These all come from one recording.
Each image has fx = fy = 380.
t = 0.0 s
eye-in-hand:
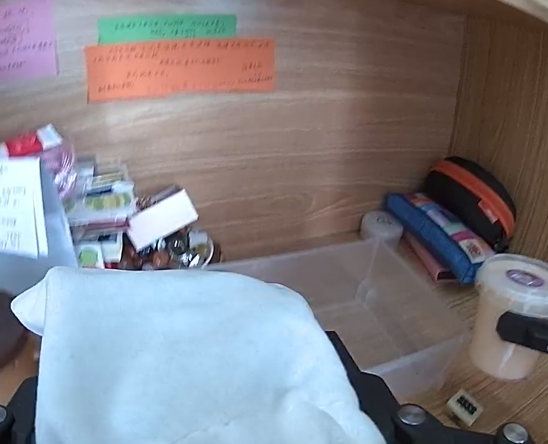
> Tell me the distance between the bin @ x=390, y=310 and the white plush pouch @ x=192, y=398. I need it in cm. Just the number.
36.7
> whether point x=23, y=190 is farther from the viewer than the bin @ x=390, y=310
no
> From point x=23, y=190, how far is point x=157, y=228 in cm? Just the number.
17.2
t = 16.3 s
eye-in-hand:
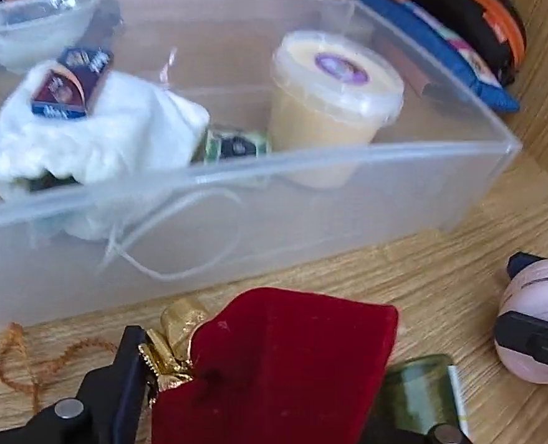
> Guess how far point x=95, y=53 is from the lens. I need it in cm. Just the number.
16.2
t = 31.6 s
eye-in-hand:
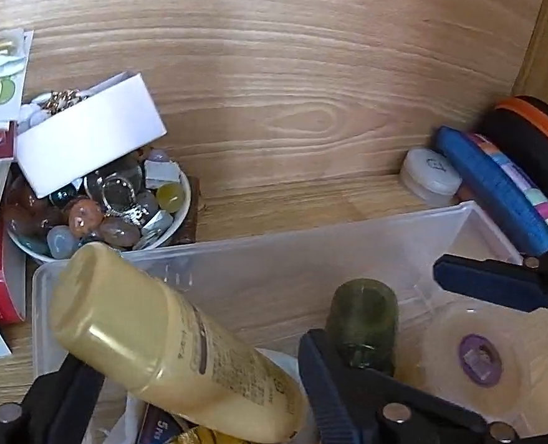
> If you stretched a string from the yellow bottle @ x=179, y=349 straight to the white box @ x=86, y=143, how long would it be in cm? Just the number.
11.4
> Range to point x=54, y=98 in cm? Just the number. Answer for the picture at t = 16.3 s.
13.9
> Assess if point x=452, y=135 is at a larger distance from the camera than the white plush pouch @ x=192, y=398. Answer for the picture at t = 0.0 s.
yes
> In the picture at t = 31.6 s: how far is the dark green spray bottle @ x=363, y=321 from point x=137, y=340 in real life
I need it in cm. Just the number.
12.6
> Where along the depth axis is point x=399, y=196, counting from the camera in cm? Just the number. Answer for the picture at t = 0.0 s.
55.3
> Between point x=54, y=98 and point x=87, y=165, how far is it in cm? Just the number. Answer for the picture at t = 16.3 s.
4.2
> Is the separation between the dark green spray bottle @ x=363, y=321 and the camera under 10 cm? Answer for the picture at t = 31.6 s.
no
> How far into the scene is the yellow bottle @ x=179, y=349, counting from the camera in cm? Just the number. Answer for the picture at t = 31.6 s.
9.7
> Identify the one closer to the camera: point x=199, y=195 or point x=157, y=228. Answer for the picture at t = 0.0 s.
point x=157, y=228
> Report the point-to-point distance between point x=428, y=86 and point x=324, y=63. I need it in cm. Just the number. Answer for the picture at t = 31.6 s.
13.0
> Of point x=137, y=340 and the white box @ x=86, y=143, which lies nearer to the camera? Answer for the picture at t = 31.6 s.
point x=137, y=340
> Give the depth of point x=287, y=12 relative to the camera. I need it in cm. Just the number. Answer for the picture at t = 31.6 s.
23.7
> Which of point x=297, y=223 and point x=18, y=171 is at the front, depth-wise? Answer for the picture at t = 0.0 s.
point x=18, y=171
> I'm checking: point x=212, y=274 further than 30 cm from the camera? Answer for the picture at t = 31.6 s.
no
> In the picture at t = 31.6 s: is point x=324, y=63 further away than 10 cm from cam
yes
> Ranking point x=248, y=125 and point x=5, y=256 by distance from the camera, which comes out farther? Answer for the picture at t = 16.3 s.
point x=248, y=125
